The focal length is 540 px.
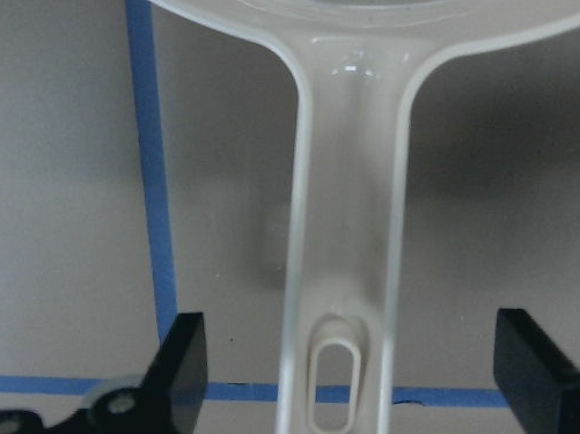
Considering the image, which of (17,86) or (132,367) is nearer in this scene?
(17,86)

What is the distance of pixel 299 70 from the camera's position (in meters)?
0.143

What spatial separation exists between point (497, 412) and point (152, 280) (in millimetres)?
164

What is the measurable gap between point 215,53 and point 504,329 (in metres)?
0.137

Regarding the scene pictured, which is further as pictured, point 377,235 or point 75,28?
point 75,28

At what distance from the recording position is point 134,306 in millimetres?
239

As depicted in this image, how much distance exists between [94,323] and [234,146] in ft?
0.338

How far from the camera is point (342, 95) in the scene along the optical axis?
15.1 cm

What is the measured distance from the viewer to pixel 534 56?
0.192 m

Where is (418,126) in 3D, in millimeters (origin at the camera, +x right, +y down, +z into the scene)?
(49, -34, 204)

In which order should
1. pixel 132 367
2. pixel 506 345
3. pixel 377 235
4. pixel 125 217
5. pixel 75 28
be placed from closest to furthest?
pixel 506 345 < pixel 377 235 < pixel 75 28 < pixel 125 217 < pixel 132 367

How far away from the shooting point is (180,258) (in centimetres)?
23.0

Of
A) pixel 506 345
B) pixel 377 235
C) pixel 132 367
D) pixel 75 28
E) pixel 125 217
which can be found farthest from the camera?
pixel 132 367

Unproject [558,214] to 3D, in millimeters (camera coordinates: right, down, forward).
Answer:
(107, -1, 211)

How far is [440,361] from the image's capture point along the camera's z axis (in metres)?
0.237

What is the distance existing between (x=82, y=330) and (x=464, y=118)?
185 millimetres

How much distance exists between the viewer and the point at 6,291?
0.242 meters

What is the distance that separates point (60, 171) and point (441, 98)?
0.153 metres

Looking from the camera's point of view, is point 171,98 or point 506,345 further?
point 171,98

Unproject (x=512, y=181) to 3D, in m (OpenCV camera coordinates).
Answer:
(0.087, -0.014, 0.208)

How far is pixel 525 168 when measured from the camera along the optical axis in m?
0.206

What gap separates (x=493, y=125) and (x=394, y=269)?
8.1 centimetres

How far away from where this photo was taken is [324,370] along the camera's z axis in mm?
242
